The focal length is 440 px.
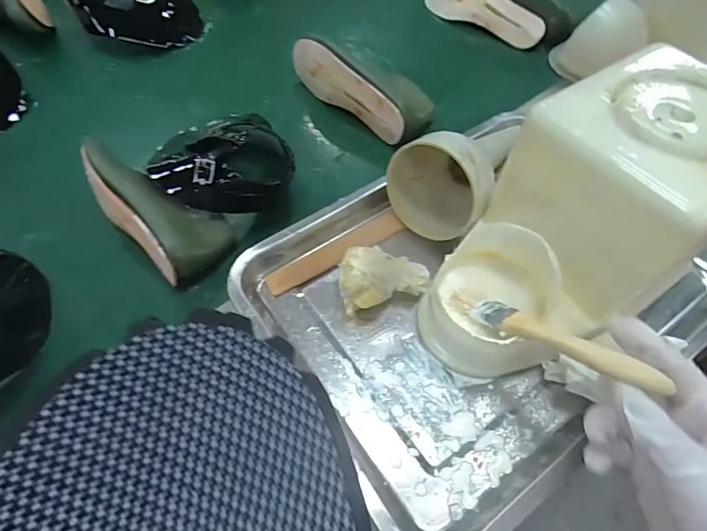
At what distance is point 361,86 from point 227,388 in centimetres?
45.6

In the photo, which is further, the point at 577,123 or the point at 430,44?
the point at 430,44

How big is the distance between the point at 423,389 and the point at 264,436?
0.17 metres

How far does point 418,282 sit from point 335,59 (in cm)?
33.8

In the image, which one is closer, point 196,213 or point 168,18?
point 196,213

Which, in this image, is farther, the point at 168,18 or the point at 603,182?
the point at 168,18

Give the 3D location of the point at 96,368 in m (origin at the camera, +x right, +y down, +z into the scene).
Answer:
(-0.104, 0.041, 0.178)

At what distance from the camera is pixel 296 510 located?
20.1 centimetres

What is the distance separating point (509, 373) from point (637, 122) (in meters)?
0.20

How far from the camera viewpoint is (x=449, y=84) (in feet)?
2.21

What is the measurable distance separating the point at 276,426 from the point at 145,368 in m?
0.06

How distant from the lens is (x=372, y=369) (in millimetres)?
357

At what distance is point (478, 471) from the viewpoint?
31.9cm

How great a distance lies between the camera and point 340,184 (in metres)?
0.53

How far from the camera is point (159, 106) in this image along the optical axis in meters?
0.62

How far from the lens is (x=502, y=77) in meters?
0.66

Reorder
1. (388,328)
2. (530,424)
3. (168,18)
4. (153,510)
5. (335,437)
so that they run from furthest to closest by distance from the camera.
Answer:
(168,18) > (388,328) > (530,424) > (335,437) > (153,510)

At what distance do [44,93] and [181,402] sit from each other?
62.4cm

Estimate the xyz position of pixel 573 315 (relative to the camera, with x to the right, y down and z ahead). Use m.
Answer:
(0.163, 0.037, 0.329)

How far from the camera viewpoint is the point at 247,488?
0.20 meters

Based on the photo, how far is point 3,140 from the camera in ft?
1.85

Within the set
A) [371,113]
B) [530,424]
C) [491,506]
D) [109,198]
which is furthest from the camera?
[371,113]

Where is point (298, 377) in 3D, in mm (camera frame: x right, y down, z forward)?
(-27, 55, 217)
